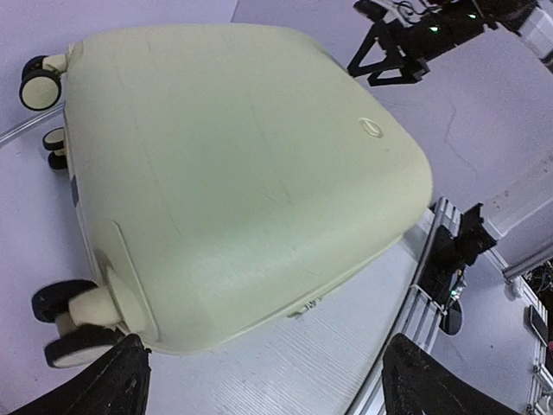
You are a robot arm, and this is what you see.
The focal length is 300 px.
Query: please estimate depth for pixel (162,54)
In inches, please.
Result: ~10.1 inches
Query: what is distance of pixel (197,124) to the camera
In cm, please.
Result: ~21.7 centimeters
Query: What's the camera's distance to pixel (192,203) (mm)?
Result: ~181 millimeters
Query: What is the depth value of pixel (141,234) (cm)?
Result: ~16.2 centimeters
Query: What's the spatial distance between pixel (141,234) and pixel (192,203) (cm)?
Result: ~3.8 centimeters
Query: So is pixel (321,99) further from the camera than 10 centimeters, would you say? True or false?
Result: True
